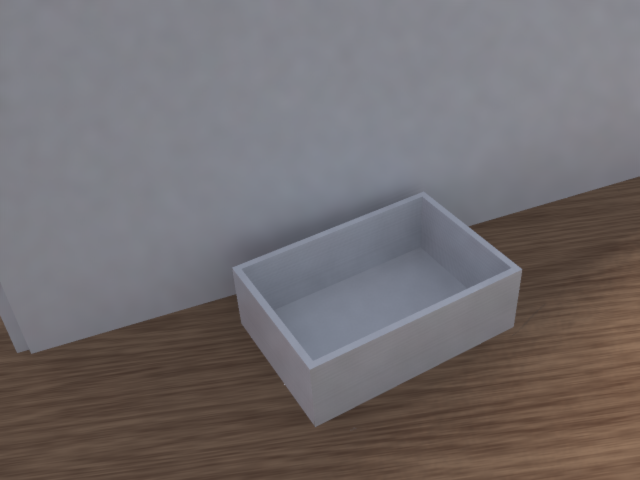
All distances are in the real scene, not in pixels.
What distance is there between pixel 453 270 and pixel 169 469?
0.580 feet

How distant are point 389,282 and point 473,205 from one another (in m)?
0.07

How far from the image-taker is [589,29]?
0.38 metres

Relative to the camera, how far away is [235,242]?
1.243ft

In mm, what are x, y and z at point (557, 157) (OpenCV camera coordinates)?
(138, -48, 428)

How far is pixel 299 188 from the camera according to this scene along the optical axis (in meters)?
0.37

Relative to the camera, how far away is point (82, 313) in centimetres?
37.0

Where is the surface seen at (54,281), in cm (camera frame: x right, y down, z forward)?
(-12.7, 2.0, 35.3)

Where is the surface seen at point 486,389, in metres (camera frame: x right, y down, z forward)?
(0.076, 0.069, 0.339)

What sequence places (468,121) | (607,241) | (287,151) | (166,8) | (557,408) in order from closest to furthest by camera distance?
(166,8), (557,408), (287,151), (468,121), (607,241)

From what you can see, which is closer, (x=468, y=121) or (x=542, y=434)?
(x=542, y=434)

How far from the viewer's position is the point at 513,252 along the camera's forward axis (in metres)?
0.41

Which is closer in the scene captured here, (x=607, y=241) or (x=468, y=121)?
(x=468, y=121)

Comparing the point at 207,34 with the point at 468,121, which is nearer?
the point at 207,34

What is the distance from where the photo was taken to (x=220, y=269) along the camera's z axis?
1.265 feet

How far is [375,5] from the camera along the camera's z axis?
1.086 feet

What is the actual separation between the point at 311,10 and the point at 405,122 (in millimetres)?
82

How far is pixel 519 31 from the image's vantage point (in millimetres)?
368

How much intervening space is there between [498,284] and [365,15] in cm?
13.7

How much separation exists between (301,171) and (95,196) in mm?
99

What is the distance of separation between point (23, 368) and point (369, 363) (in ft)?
0.57

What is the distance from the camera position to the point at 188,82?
320 millimetres

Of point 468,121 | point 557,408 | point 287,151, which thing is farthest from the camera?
point 468,121
